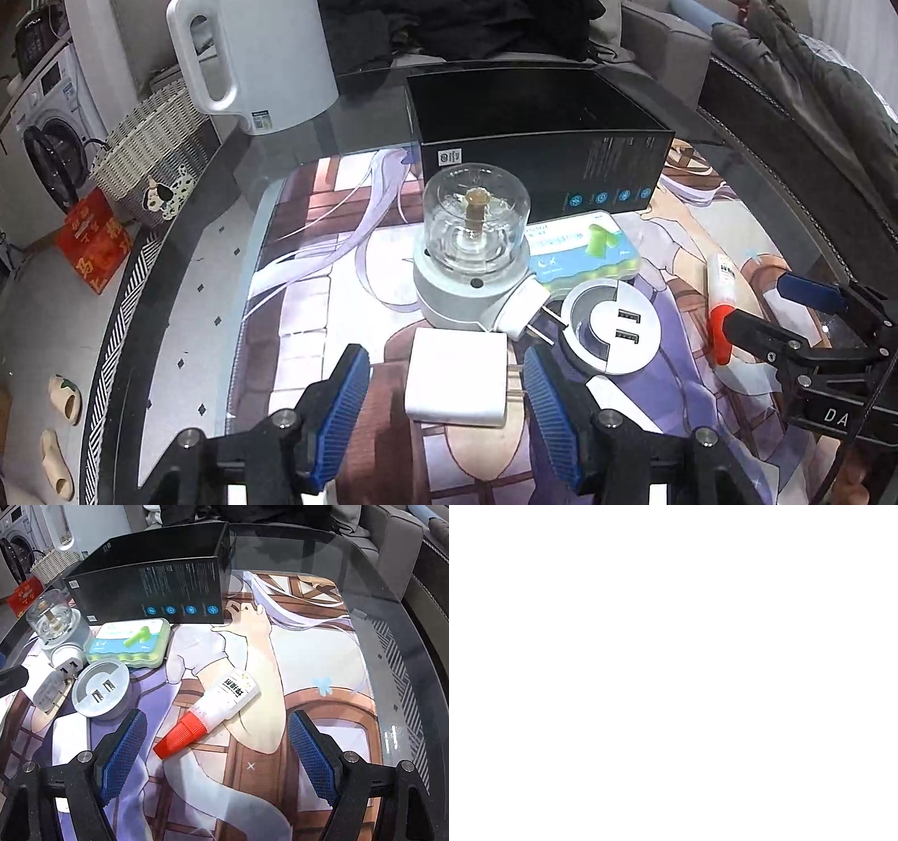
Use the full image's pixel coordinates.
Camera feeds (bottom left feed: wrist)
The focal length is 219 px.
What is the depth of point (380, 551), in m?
0.571
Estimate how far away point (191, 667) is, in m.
0.184
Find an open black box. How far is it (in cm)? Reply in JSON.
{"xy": [154, 585], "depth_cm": 18.8}
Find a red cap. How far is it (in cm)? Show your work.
Position in the image: (183, 735)
Edge pixels: (170, 729), (187, 745)
Span in pixels = √((187 − 170)² + (745 − 729)²) = 23 px
True span ≈ 1.5 cm
Depth = focal length × true span ÷ span in pixels = 219 × 1.5 ÷ 23 = 14.3 cm
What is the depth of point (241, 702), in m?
0.145
